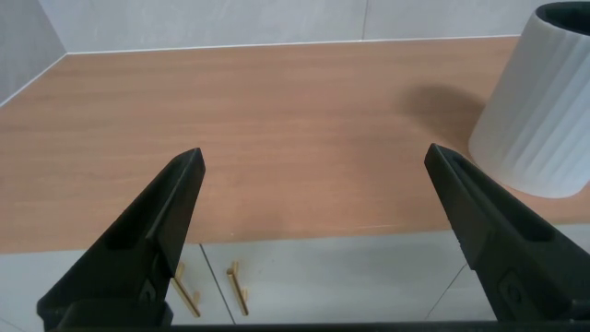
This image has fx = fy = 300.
(1) Is the holder at pixel 540,101 farther from the camera than pixel 64,181? (yes/no)
Solution: No.
(2) How far is pixel 375,297 from where the picture was taken? (Unit: mm) Number only.
Solution: 548
(3) Need the closer of pixel 138,45 and pixel 562,138 to the camera.
Solution: pixel 562,138
(4) What's the z-distance of pixel 377,197 from the camera? (Unit: mm) Number only.
Solution: 397
